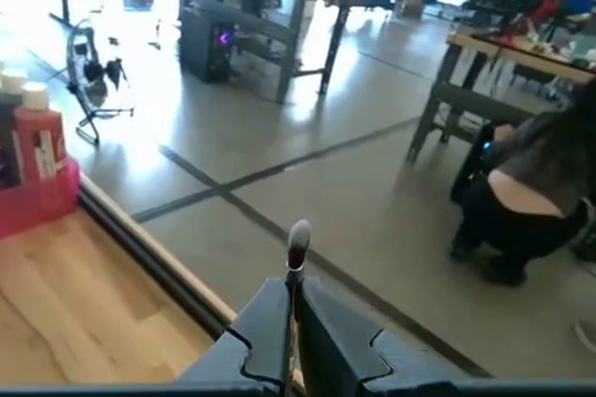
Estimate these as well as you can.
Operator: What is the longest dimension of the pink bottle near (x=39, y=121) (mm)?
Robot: 108 millimeters
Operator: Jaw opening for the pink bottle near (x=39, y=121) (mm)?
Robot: 49 millimeters
